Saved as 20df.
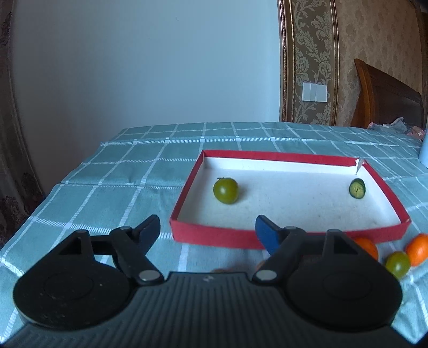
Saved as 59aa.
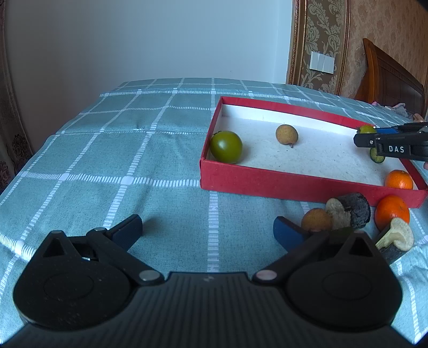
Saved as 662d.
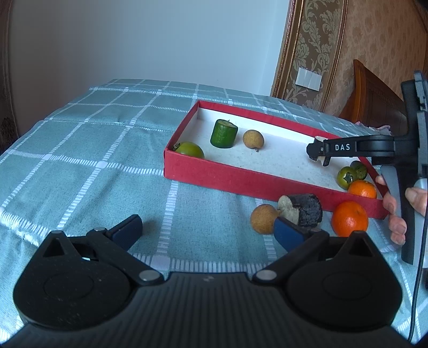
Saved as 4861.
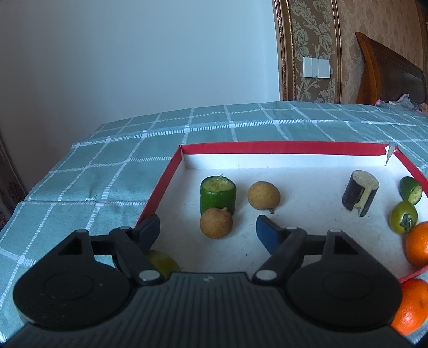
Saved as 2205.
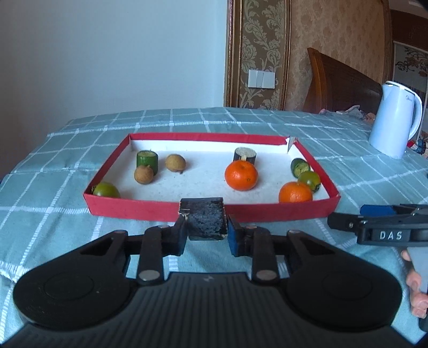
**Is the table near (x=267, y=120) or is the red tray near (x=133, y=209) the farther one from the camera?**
The table.

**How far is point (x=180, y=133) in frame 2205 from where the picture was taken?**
0.359 m.

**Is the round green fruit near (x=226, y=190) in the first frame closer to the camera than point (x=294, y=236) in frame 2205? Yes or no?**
No.

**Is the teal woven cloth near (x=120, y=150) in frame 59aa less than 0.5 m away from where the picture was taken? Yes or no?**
Yes.

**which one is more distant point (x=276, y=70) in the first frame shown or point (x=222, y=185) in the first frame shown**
Point (x=276, y=70) in the first frame shown.

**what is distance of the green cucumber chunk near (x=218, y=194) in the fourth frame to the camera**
0.169 m.

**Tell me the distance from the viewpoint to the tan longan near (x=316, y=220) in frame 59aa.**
0.135 m.

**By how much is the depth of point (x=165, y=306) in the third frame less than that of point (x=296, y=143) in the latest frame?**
0.312 m.

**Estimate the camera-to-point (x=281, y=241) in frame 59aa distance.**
0.123 m.

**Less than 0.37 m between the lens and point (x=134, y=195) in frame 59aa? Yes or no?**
Yes.

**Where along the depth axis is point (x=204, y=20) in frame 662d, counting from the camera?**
0.644 m.

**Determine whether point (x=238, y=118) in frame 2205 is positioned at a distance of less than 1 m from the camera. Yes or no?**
Yes.

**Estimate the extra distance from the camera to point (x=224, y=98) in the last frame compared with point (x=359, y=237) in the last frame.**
0.738 m.

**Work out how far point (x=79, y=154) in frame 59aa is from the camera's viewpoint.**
0.234 m.

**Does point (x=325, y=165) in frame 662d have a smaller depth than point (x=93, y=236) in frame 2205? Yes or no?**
No.

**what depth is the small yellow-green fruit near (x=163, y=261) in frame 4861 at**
0.115 m.

